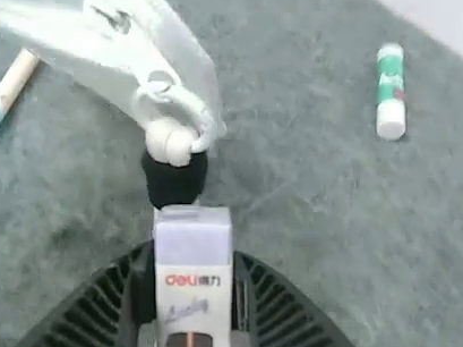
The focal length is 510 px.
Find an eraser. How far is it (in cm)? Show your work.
Pixel: (193, 299)
Opposite edges: (156, 324), (231, 324)
Apparent span = 231 − 156 = 75 px
True span ≈ 1.8 cm
Depth = focal length × true span ÷ apparent span = 510 × 1.8 ÷ 75 = 12.2 cm
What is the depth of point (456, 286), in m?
0.32
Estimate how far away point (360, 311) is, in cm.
29.9
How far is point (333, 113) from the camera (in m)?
0.38
